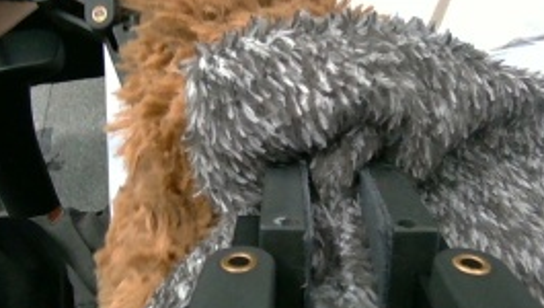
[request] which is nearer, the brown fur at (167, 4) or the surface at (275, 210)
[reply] Looks like the surface at (275, 210).
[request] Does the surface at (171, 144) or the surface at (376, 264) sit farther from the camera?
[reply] The surface at (171, 144) is farther.
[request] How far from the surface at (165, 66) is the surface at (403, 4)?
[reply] They're about 17.3 inches apart.
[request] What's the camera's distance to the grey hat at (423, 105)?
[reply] Roughly 3.8 inches.
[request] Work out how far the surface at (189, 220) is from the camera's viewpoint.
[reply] It's roughly 5.3 inches from the lens.
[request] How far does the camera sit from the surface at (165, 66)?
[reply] The camera is 5.3 inches from the surface at (165, 66).
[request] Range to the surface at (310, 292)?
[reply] Estimated at 3.2 inches.
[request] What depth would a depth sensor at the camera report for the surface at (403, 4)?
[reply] Looks like 19.9 inches.
